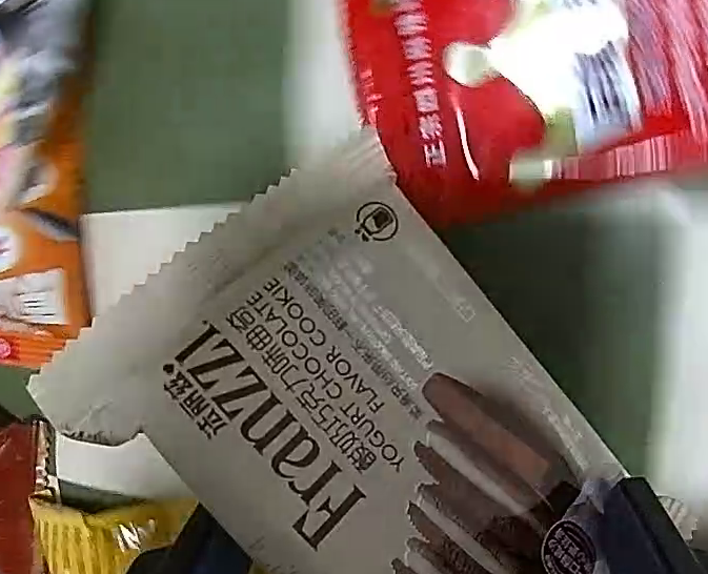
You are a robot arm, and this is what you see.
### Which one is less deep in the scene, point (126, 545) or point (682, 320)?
point (682, 320)

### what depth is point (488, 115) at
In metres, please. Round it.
~0.12 meters

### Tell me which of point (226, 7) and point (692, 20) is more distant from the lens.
point (226, 7)

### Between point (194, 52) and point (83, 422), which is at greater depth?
point (194, 52)

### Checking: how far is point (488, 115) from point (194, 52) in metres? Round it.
~0.08 meters

